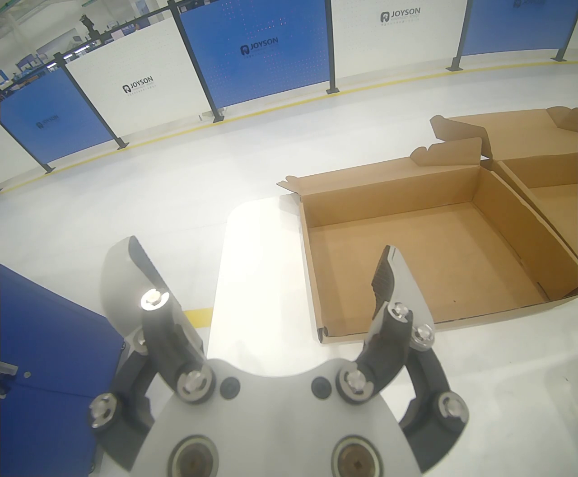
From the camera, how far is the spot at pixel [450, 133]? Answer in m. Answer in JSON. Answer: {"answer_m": 0.46}
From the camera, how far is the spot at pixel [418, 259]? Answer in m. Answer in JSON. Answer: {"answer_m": 0.33}
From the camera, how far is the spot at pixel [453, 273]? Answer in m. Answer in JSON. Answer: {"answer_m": 0.31}
